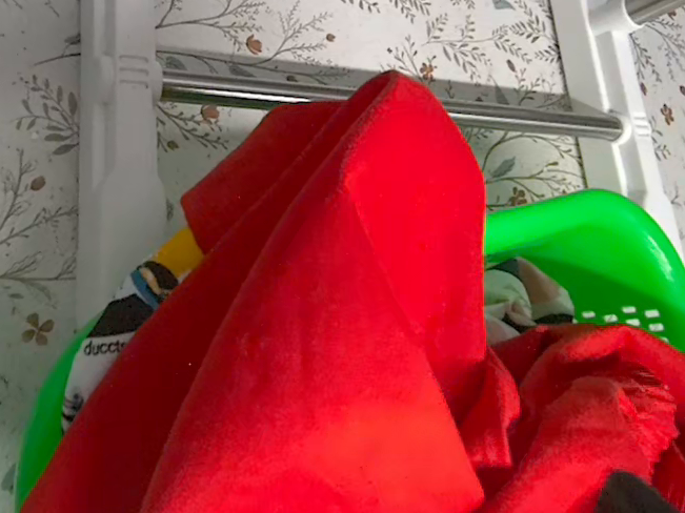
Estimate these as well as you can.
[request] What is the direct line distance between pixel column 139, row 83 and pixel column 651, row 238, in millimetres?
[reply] 291 mm
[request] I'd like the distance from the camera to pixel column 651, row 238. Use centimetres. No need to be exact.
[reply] 43 cm
